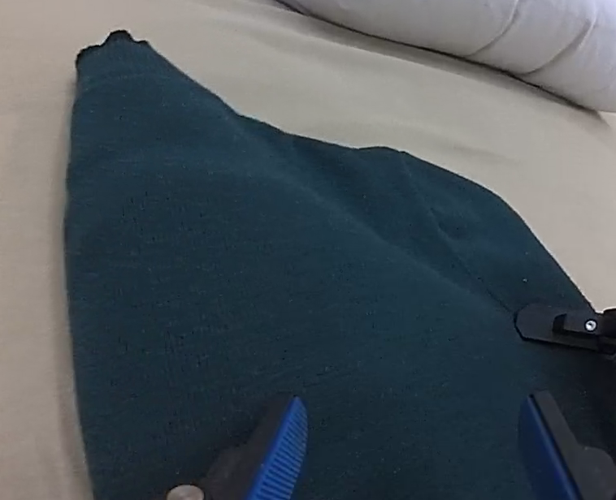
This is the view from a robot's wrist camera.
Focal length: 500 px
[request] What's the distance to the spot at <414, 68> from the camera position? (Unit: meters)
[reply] The camera is 0.450m from the spot at <414, 68>.
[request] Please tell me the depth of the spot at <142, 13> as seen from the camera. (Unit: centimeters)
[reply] I'd estimate 32.5cm.
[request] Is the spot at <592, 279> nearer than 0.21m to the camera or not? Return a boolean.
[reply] False
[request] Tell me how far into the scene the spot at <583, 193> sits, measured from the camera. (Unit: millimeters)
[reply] It's roughly 477mm from the lens.
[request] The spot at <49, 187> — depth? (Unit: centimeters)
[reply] It's about 20.7cm away.
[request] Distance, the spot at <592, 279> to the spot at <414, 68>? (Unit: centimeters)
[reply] ~25.9cm
